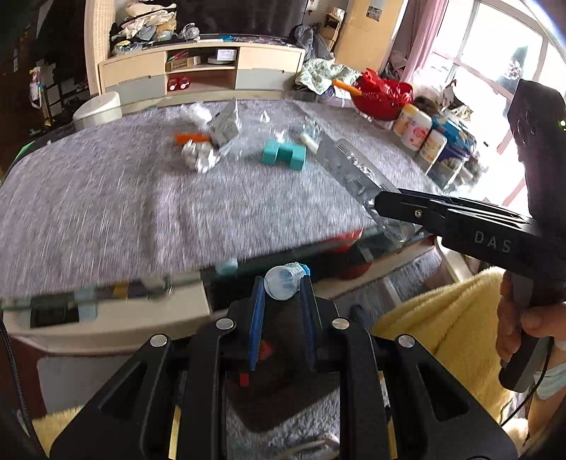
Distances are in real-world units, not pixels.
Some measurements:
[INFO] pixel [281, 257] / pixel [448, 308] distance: 282 millimetres.
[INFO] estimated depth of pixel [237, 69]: 1201 millimetres.
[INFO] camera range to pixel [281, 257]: 220 millimetres.
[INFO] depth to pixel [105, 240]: 177 millimetres.
